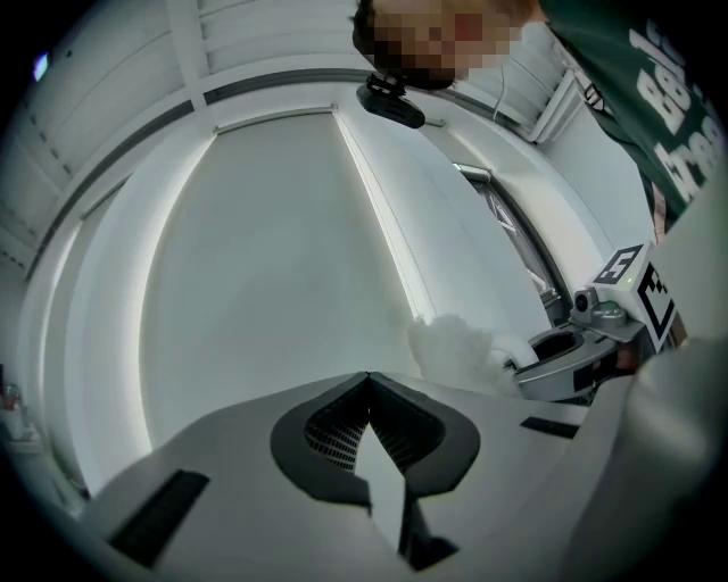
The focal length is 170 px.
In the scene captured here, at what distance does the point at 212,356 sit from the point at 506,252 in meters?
0.561

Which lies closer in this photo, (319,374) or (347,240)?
(319,374)

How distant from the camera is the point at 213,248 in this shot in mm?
368

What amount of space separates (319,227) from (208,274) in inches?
12.11

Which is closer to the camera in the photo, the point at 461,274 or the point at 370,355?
the point at 461,274

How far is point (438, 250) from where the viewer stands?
0.261 m

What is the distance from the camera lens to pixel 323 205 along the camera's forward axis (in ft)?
1.481

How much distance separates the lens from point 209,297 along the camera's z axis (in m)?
0.321

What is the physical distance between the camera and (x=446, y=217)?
231 millimetres

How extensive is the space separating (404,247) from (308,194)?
33.5 centimetres

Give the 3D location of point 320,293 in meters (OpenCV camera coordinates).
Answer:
(-0.092, 0.009, 0.352)

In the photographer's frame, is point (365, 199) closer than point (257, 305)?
No

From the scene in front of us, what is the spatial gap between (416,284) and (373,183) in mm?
327

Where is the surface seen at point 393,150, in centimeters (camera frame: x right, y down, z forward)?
(6.5, -31.6, 32.3)

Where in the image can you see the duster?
(455,347)

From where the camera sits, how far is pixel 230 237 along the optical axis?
385 millimetres

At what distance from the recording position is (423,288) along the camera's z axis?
31.3 centimetres

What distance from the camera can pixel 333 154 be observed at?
22.52 inches
